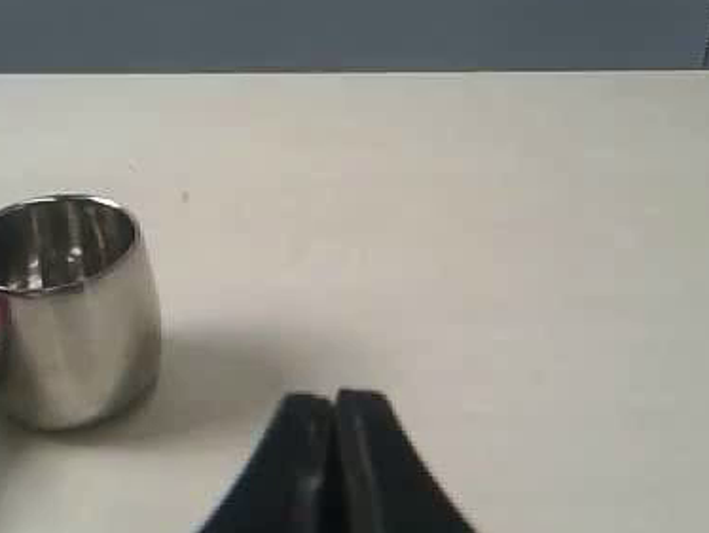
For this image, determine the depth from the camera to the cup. 0.33 m
